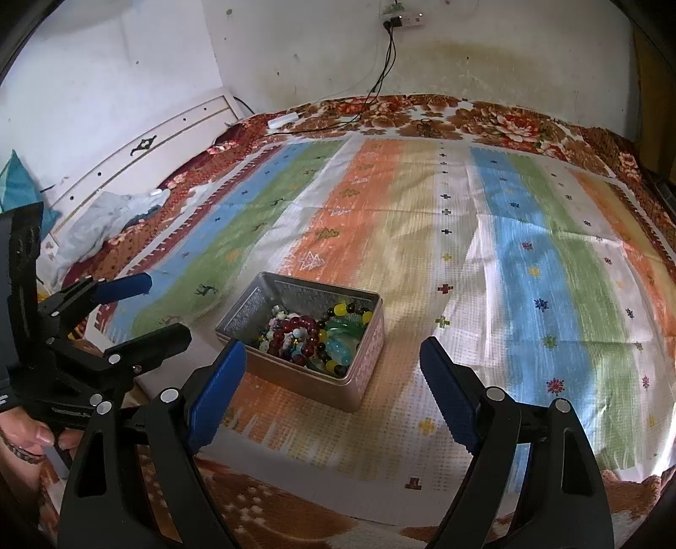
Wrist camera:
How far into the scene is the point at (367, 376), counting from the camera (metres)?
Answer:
0.225m
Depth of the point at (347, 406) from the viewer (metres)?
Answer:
0.209m
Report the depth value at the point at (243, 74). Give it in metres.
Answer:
0.998m
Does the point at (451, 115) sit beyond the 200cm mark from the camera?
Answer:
no
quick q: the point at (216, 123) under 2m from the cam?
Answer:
yes
